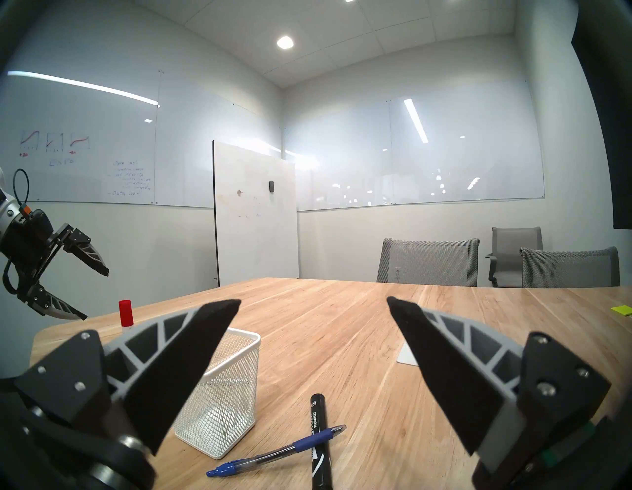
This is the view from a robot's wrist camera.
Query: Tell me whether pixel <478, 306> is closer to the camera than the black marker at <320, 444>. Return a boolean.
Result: false
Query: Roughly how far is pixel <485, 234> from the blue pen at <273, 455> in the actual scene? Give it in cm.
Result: 261.9
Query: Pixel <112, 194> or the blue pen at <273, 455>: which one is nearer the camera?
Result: blue pen at <273, 455>
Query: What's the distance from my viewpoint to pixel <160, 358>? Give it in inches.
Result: 2.4
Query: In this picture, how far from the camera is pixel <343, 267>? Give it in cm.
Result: 298.5
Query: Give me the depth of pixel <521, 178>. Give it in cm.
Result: 197.1
